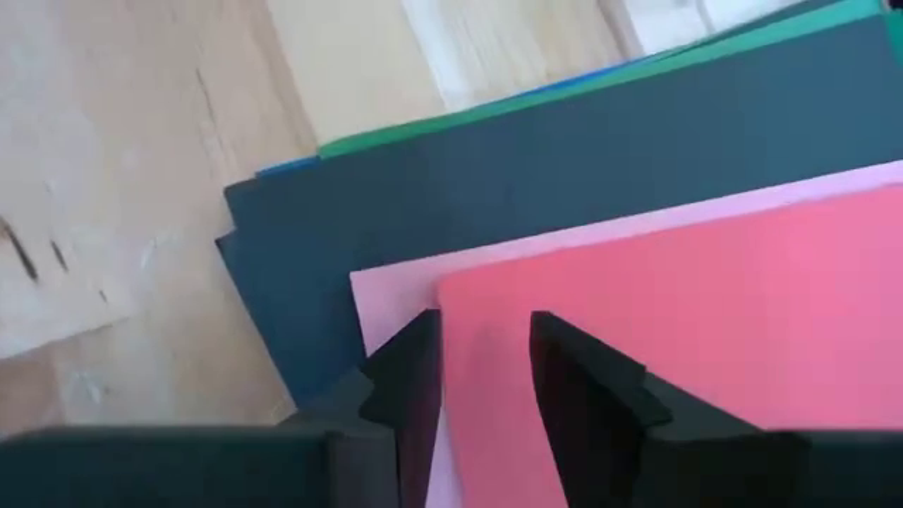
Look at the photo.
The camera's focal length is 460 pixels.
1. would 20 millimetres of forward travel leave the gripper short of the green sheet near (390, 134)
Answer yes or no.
Yes.
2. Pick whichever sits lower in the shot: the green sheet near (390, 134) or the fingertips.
The fingertips.
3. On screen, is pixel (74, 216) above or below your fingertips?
Above.
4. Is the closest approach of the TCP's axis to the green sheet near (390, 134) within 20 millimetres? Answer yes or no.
No.
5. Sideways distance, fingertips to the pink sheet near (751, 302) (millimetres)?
94 right
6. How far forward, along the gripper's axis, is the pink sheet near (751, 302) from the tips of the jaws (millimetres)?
47
